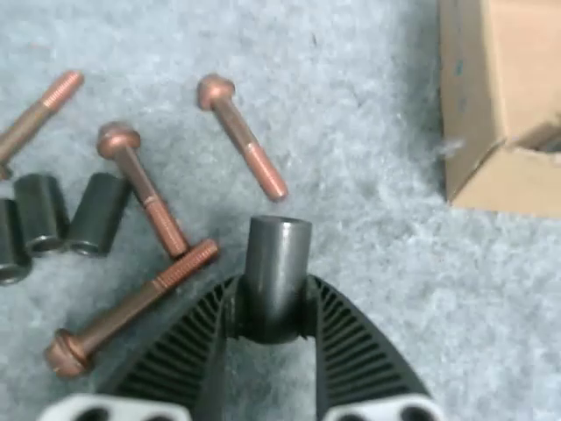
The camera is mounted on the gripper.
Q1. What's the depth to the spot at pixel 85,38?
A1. roughly 0.232 metres

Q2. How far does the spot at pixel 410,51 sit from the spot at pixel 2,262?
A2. roughly 0.228 metres

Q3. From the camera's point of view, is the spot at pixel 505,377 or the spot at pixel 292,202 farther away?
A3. the spot at pixel 292,202

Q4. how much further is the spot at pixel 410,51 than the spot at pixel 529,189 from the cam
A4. roughly 0.066 metres

